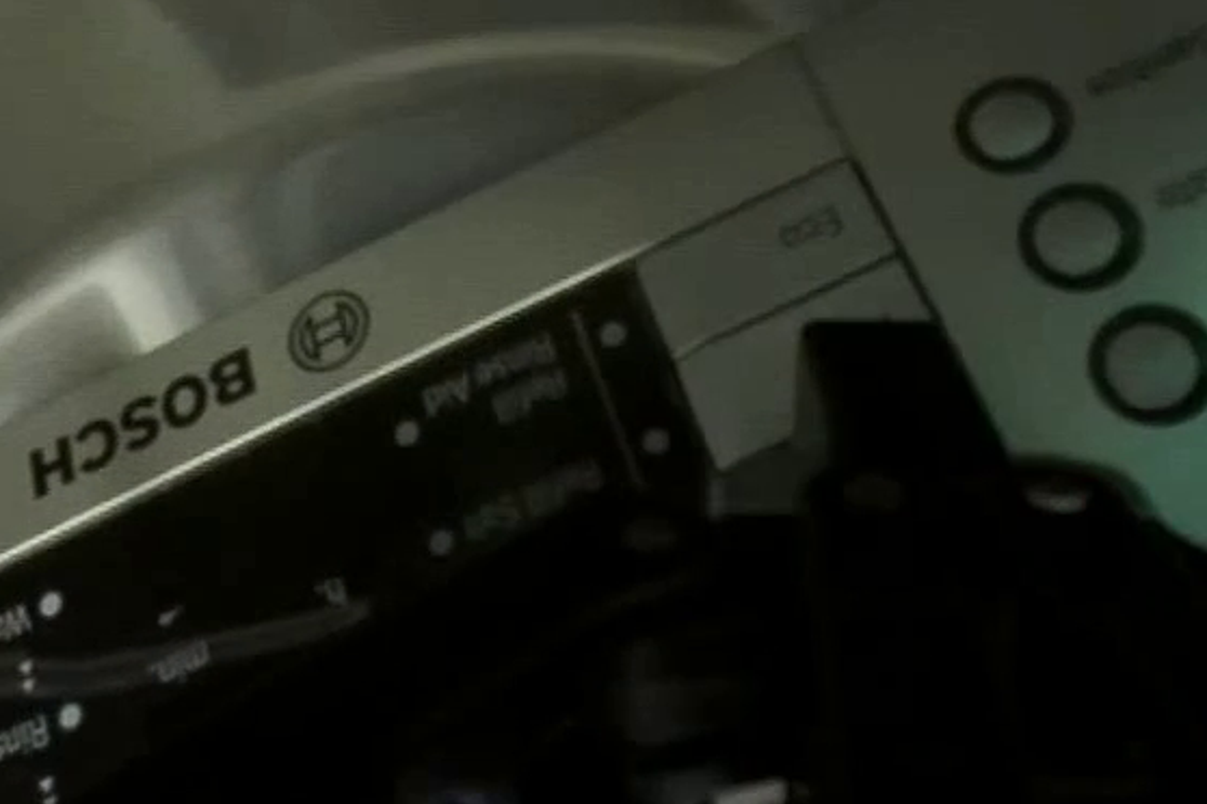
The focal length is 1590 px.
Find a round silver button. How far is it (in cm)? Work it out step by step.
Position in the image: (1013, 119)
Edges: (955, 125), (1069, 125)
Span in pixels = 1069 - 955 = 114 px
Real span ≈ 1.3 cm
Depth = focal length × real span / span in pixels = 1590 × 1.3 / 114 = 18.1 cm
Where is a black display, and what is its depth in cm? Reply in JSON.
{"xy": [14, 686], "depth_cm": 20.0}
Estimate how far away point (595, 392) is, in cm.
19.0
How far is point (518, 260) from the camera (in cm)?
20.1
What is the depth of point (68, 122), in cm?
27.4
